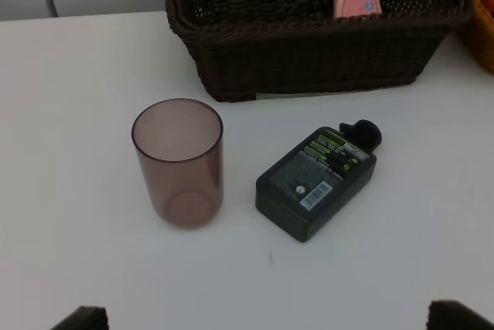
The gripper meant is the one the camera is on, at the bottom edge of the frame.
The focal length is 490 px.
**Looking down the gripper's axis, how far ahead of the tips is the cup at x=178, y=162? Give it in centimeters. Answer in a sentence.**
Moving straight along its axis, the tool tip reaches the level of the cup at x=178, y=162 after 23.8 centimeters.

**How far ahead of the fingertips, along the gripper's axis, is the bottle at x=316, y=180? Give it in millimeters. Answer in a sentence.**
Along the tool axis, the bottle at x=316, y=180 sits beyond the tool tip by 301 millimeters.

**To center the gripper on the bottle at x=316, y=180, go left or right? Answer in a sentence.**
With respect to the fingers, the bottle at x=316, y=180 is located on the right.

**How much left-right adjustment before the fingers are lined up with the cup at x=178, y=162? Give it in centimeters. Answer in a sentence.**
Relative to the jaws, the side-to-side position of the cup at x=178, y=162 is 5.5 centimeters left.

